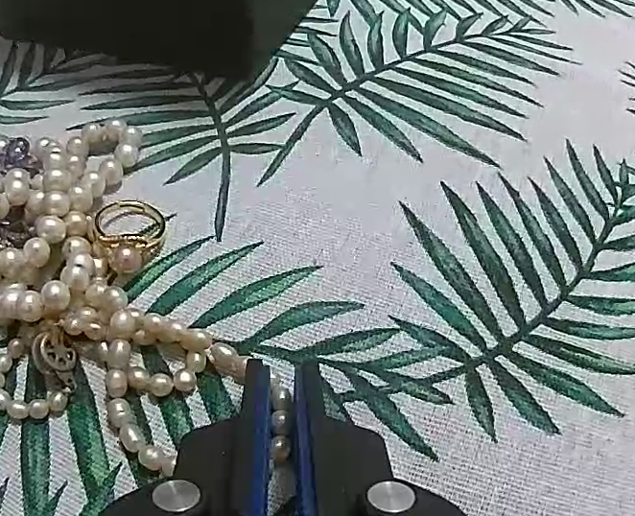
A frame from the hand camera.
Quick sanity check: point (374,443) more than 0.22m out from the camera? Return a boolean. False
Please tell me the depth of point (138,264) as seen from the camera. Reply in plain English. Roughly 0.148m.
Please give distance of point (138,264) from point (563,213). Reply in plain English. 0.122m
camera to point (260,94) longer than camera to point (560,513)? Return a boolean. True
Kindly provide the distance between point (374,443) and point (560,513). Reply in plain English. approx 0.053m
